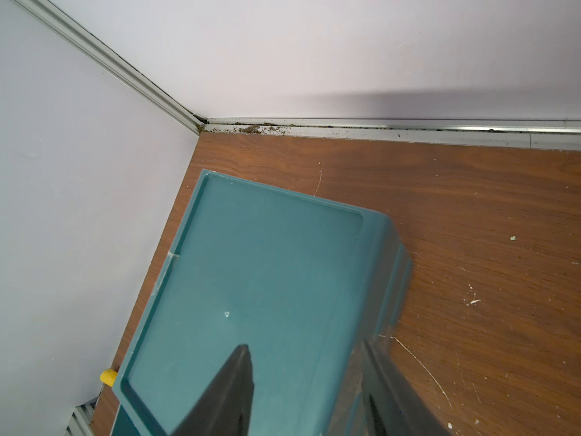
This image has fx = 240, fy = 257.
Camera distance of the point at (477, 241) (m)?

The depth is 0.310 m.

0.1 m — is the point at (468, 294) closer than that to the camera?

nope

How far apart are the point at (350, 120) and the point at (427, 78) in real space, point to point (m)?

approx 0.140 m

